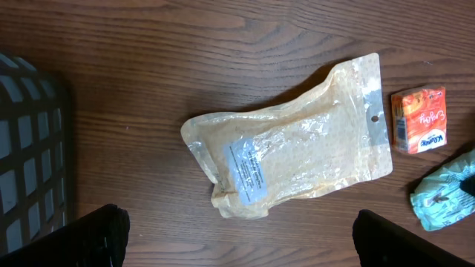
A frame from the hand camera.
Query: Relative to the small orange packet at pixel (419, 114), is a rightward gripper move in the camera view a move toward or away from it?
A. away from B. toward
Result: B
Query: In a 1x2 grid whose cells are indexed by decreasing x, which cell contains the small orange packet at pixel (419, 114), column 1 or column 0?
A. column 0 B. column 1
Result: A
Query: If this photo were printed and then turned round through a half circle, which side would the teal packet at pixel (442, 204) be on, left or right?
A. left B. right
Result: A
